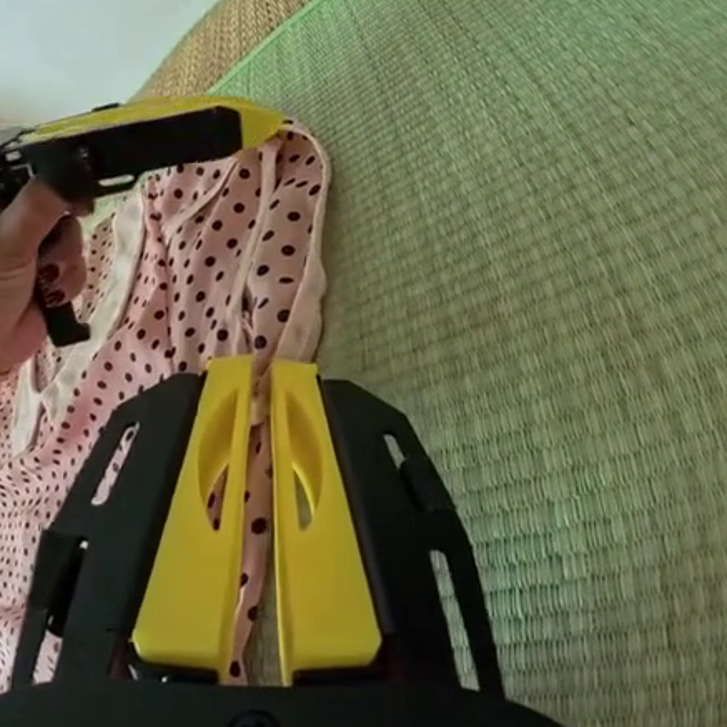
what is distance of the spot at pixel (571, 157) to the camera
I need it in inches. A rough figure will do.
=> Estimated at 7 inches.
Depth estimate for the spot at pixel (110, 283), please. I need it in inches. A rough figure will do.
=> Close to 15 inches.
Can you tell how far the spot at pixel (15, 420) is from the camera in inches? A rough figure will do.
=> Its depth is about 18 inches.
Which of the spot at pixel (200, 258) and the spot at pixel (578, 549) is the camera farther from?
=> My answer is the spot at pixel (200, 258).
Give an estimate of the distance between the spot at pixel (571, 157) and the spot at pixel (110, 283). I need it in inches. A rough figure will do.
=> Straight line: 15 inches.
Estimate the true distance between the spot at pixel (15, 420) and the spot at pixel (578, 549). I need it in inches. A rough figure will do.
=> The distance is about 23 inches.
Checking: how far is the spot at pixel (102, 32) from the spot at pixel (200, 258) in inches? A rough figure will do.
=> Straight line: 25 inches.
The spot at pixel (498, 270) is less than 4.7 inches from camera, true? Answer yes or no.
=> no
